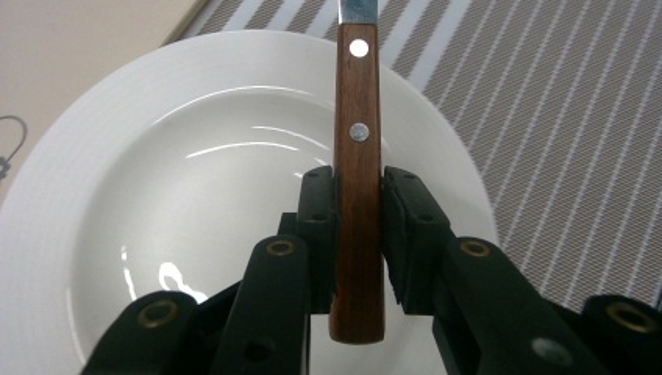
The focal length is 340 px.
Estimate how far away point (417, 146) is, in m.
0.150
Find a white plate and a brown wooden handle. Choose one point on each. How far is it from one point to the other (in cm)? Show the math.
White plate: pixel (155, 186), depth ≈ 16.8 cm
Brown wooden handle: pixel (356, 308), depth ≈ 8.9 cm
Offset across the image ≈ 9.9 cm
Depth offset = 16.8 - 8.9 = 7.9 cm
Total distance = √(offset across the image² + depth offset²) = √(9.9² + 7.9²) = 12.7 cm
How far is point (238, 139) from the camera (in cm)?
17.3
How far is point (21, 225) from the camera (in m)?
0.143
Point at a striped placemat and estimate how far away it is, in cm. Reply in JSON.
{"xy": [534, 71], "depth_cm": 19.8}
